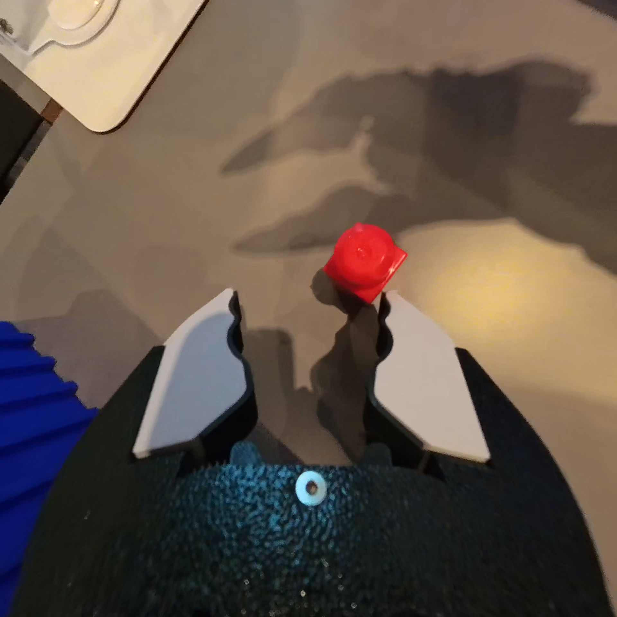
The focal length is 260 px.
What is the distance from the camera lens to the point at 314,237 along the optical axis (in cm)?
17.8

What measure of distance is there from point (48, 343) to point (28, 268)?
0.239ft

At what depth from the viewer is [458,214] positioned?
0.521 feet

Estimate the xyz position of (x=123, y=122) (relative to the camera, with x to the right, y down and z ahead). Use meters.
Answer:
(-0.158, -0.159, 0.221)

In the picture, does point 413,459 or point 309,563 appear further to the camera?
point 413,459

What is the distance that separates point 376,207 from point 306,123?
0.269 ft

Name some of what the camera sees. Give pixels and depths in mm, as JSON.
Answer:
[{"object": "pale board", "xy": [100, 57], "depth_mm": 226}, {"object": "small red one-stud block", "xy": [365, 261], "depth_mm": 111}, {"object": "grey mat", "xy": [500, 334], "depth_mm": 149}, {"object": "blue ribbed bin wall", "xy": [30, 417], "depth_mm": 173}]

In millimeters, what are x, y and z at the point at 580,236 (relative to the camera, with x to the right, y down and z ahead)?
(151, -40, 144)

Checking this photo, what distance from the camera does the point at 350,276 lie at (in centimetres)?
11.3

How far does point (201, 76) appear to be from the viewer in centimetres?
20.6

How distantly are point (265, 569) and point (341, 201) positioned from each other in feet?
0.586

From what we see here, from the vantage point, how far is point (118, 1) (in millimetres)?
223

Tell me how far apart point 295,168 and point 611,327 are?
208 mm

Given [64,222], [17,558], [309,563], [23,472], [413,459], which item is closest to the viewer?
[309,563]

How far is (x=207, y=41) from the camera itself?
207 millimetres

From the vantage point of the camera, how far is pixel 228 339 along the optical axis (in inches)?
3.62

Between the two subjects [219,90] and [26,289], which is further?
[26,289]

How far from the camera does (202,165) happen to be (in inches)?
7.91
